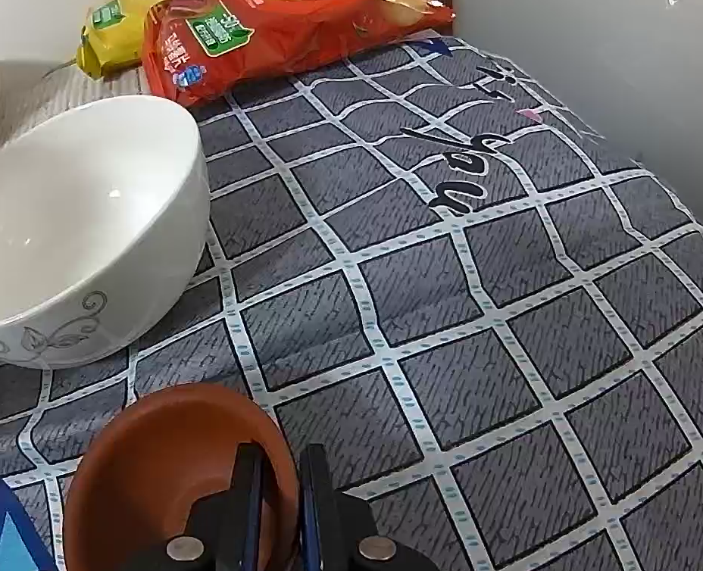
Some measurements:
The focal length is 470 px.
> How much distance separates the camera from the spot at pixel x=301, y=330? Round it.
Estimated at 15 cm.
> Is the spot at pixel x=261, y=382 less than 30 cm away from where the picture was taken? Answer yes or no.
yes
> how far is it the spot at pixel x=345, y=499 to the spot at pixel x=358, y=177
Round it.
~15 cm
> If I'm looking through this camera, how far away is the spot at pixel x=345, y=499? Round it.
Roughly 9 cm from the viewpoint.
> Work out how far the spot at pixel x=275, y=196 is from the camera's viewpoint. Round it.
Its depth is about 20 cm.
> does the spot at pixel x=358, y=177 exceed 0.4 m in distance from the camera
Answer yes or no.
no
